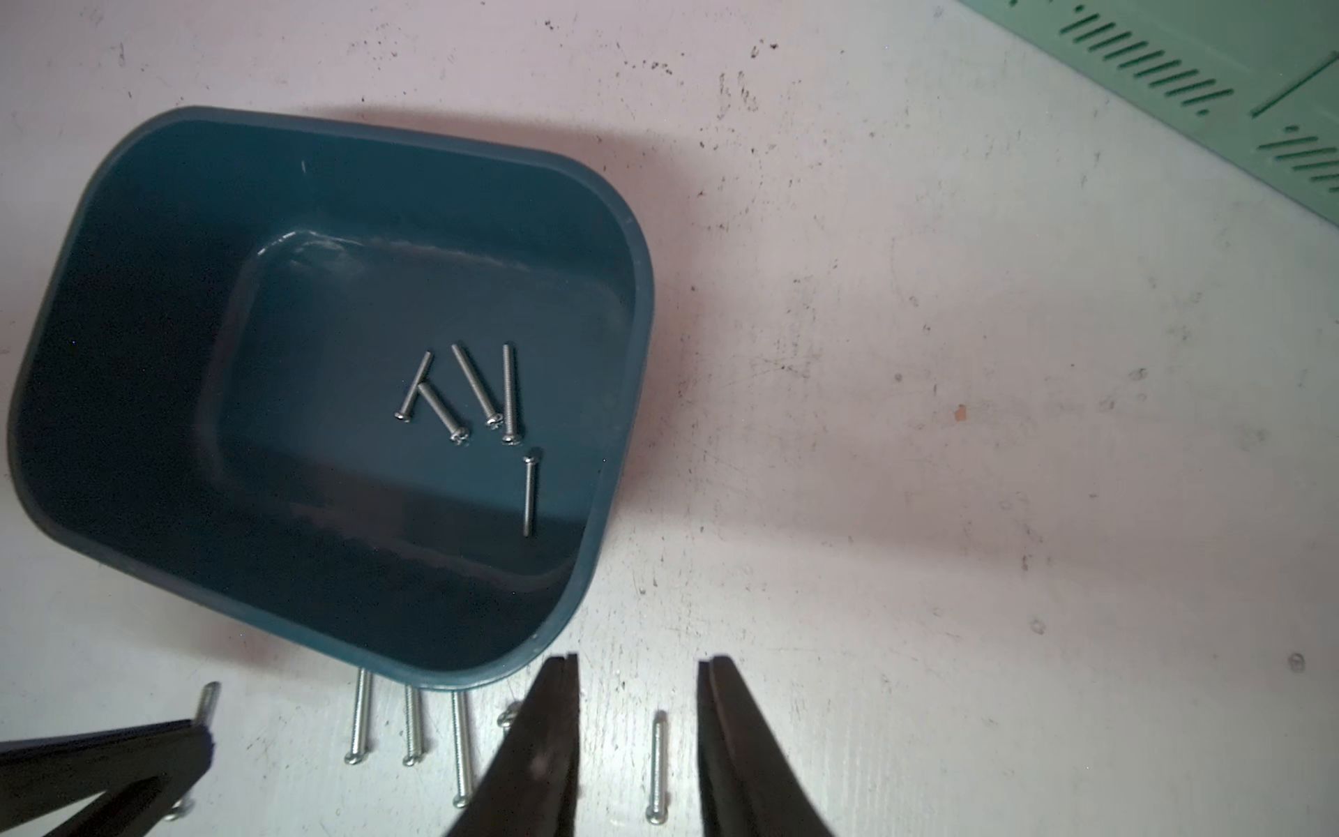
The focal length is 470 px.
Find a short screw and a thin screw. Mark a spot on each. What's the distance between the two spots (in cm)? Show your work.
Short screw: pixel (457, 428), depth ≈ 21.5 cm
Thin screw: pixel (457, 350), depth ≈ 22.2 cm
Gap across the image ≈ 3.4 cm
Depth gap = 22.2 - 21.5 = 0.7 cm
Total distance = sqrt(gap across the image^2 + depth gap^2) = sqrt(3.4^2 + 0.7^2) = 3.5 cm
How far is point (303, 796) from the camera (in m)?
0.211
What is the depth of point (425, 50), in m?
0.256
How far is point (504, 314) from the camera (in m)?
0.224
